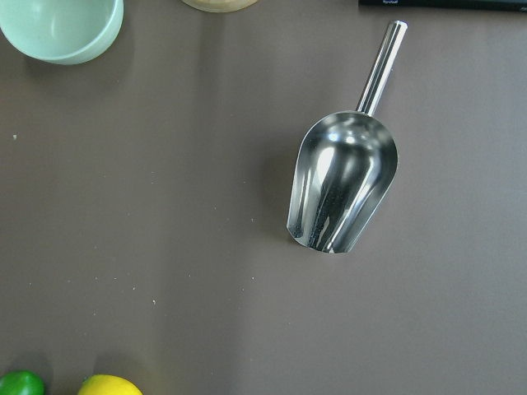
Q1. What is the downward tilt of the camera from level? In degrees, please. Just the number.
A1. 84

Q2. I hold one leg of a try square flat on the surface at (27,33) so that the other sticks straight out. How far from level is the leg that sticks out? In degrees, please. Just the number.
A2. 30

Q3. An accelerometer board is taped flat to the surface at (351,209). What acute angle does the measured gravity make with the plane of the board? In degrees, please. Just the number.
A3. 85

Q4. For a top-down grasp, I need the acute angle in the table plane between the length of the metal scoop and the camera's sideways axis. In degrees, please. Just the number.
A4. 75

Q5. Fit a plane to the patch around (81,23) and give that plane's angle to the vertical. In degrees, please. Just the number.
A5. 88

